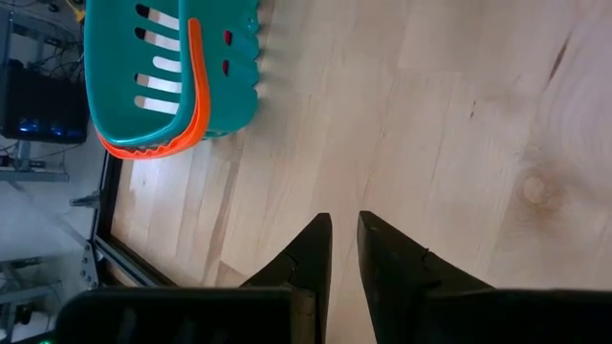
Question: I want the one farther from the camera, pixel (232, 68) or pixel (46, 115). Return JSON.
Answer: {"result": "pixel (46, 115)"}

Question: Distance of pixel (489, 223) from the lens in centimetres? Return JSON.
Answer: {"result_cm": 19.8}

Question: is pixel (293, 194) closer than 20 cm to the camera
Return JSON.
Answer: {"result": false}

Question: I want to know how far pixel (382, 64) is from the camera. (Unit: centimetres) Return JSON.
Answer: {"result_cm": 24.2}

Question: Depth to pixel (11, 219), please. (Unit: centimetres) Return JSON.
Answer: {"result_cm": 339.3}

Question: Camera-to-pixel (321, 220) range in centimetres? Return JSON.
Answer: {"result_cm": 9.8}

